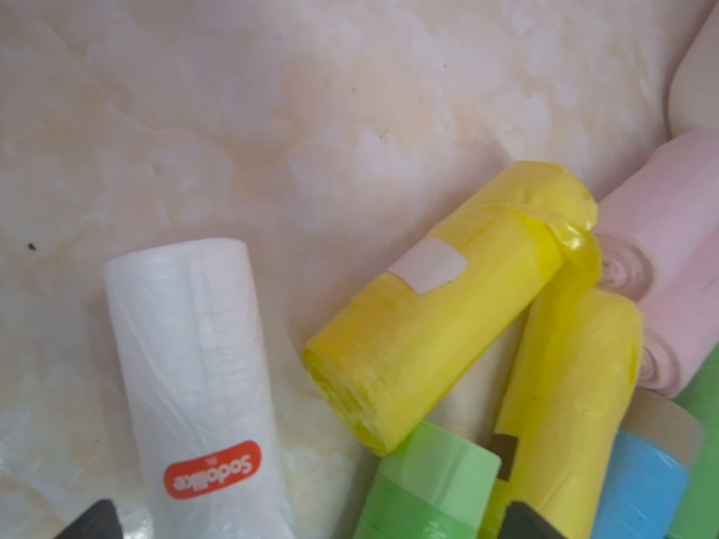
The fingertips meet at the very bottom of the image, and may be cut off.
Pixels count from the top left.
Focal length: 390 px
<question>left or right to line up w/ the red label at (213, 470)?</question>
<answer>Looks like left.</answer>
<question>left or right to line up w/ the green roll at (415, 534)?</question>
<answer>Looks like right.</answer>
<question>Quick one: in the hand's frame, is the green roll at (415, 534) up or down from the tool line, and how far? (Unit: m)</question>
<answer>The gripper should go 0.045 meters down.</answer>
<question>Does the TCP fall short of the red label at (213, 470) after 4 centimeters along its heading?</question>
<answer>no</answer>
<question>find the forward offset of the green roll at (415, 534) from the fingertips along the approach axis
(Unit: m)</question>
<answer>About 0.027 meters along the axis.</answer>
